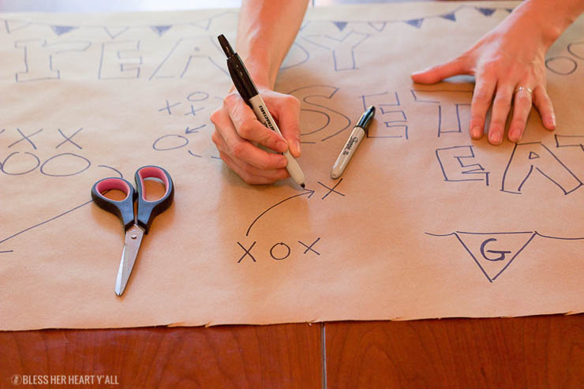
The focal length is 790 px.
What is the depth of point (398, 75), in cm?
81.5
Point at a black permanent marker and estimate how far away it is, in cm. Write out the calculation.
Position in the image: (256, 102)
Opposite edges: (219, 35), (304, 185)
Span in pixels = √((304 - 219)² + (185 - 35)²) = 172 px
True span ≈ 14.0 cm
Distance = focal length × true span / span in pixels = 790 × 14.0 / 172 = 64.3 cm
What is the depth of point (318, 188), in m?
0.671
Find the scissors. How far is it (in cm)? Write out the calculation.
Position in the image: (128, 211)
Opposite edges: (118, 295), (142, 167)
Span in pixels = √((142 - 118)² + (295 - 167)²) = 130 px
True span ≈ 10.4 cm
Distance = focal length × true span / span in pixels = 790 × 10.4 / 130 = 63.2 cm
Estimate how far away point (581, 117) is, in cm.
74.2
